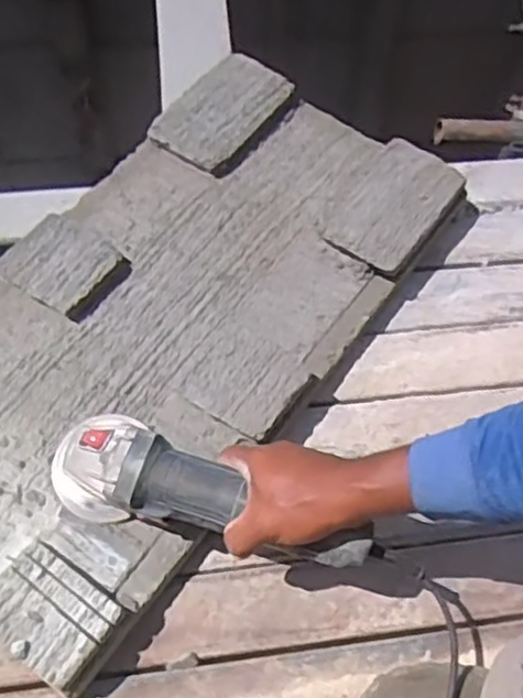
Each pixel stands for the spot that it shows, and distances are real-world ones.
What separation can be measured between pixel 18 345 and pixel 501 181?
61.1cm

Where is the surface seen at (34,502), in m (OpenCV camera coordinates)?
(-0.208, 0.143, 0.688)

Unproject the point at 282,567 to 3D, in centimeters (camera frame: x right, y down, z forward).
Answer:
(2.0, 20.6, 68.7)

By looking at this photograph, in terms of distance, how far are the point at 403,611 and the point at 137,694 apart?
0.821 feet

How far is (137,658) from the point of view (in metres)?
0.645

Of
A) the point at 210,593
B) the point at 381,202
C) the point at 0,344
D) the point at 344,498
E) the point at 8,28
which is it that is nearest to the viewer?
the point at 344,498

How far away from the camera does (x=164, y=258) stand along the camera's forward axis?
2.789 feet

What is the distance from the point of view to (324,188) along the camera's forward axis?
91.3cm

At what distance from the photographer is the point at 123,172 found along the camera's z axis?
91.2 cm

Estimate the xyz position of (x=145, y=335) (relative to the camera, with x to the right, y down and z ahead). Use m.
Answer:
(-0.119, -0.011, 0.792)

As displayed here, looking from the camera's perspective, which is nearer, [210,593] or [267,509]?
[267,509]

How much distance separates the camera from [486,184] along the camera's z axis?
949mm

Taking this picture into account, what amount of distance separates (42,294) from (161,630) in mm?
365

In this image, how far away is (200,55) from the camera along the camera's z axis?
1.132 meters

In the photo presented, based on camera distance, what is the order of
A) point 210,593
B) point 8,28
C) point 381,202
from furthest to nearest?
1. point 8,28
2. point 381,202
3. point 210,593

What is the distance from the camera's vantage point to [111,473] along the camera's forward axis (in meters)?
0.610

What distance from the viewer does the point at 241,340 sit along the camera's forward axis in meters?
0.767

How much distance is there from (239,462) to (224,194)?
15.51 inches

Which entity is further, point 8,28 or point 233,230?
point 8,28

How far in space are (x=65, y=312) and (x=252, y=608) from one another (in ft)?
1.166

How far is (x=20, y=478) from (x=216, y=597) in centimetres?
21.4

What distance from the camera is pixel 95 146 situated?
6.795ft
